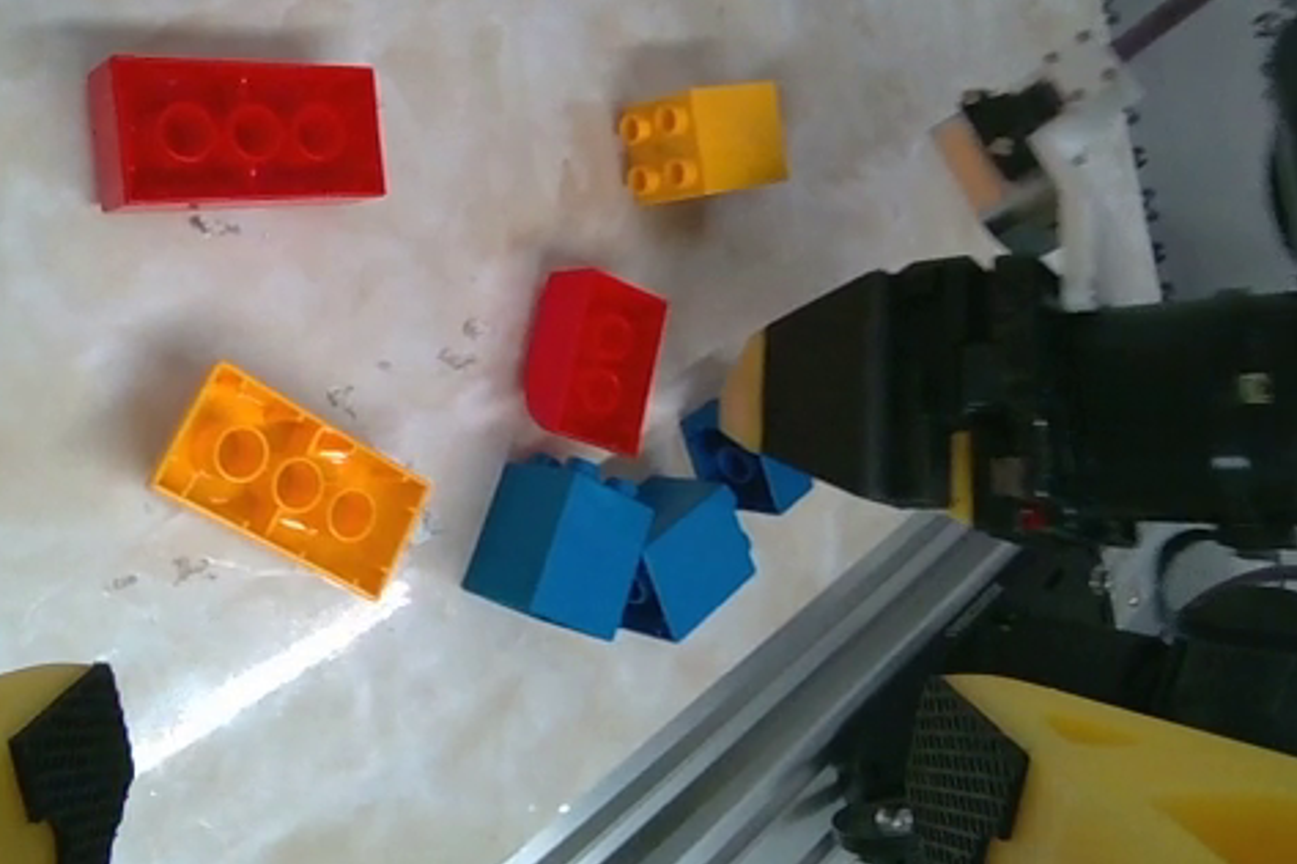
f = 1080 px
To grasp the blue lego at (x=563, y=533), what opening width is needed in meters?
0.043
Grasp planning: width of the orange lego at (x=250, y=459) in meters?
0.030
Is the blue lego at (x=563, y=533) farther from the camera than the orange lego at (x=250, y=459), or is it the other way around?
blue lego
